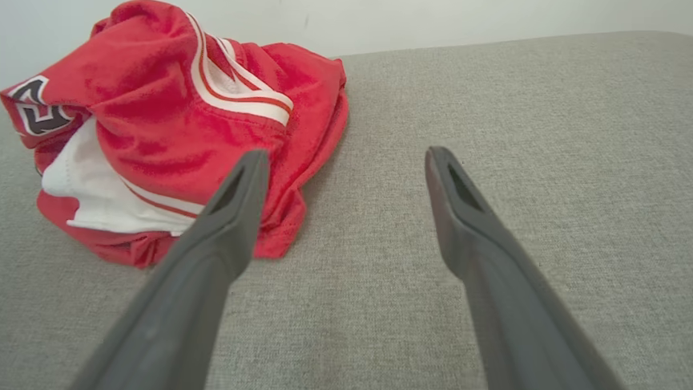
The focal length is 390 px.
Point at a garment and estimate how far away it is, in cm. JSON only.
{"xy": [140, 117], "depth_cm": 19.1}
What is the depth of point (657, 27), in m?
0.58
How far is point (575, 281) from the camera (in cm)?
18.5
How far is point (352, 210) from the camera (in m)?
0.23
